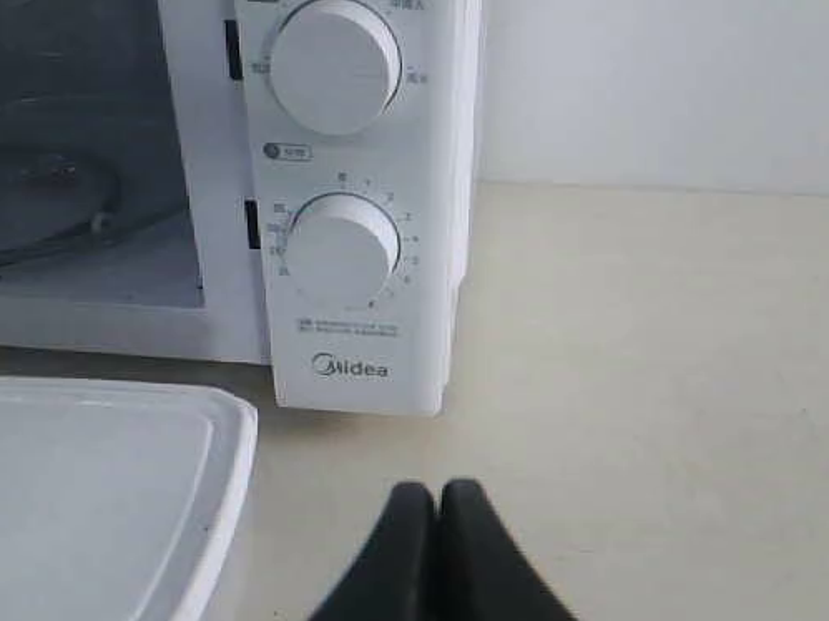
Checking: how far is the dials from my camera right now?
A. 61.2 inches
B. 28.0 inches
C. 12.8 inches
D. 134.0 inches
C. 12.8 inches
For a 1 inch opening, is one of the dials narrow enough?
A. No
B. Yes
A. No
